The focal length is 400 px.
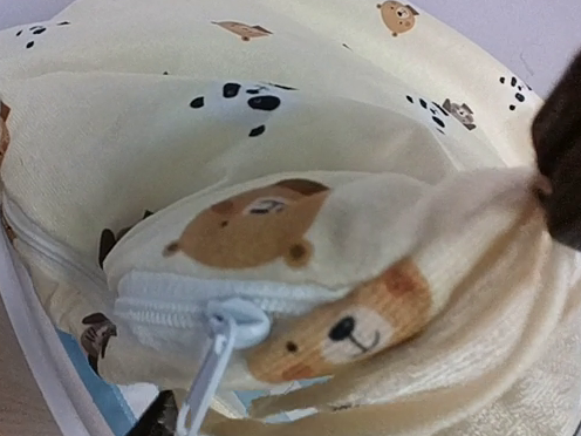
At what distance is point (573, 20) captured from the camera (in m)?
0.504

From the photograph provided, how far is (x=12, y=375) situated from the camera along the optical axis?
0.169 metres

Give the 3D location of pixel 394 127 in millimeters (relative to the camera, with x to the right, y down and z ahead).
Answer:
(32, -27, 116)

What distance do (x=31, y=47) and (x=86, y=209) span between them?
12.0 cm

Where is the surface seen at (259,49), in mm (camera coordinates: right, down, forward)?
(-16, -90, 200)

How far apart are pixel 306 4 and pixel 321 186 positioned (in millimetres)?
233

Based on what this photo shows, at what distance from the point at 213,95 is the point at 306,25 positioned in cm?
15.5

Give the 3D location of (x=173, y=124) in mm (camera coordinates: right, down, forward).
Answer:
(-36, -29, 117)

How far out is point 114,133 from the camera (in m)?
0.122

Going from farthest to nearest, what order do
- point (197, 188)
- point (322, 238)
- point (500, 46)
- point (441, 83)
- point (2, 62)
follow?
point (500, 46)
point (441, 83)
point (2, 62)
point (197, 188)
point (322, 238)

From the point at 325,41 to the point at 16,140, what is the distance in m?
0.185

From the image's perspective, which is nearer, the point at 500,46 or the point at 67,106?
the point at 67,106

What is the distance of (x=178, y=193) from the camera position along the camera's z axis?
113 millimetres

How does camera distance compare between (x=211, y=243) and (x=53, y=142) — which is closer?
(x=211, y=243)

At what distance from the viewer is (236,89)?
0.120m

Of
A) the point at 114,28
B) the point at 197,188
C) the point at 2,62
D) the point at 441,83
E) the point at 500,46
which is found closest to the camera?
the point at 197,188

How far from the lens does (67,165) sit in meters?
0.121

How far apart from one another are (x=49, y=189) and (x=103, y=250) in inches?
1.23

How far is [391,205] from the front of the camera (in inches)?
2.24

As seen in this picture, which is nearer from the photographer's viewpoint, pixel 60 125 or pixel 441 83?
pixel 60 125

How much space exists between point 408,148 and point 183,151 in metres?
0.067

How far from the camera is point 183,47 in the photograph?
185 mm

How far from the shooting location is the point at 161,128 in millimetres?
118
